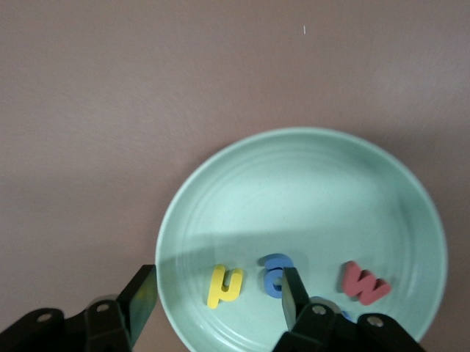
<question>Looking down the gripper's axis, how far ahead of the tips is the pale mint-green plate at pixel (319, 197)?</question>
<answer>5.2 cm</answer>
<question>The distance from the gripper fingertips to the small yellow foam letter at pixel (219, 291) is what?</question>
<answer>5.9 cm</answer>
<question>Relative to the hand, does the pale mint-green plate at pixel (319, 197) fall on the left or right?</question>
<answer>Right</answer>
<question>How much up or down, in gripper terms, separates the jaws' aim from the pale mint-green plate at pixel (319, 197)?</question>
<answer>4.4 cm up</answer>
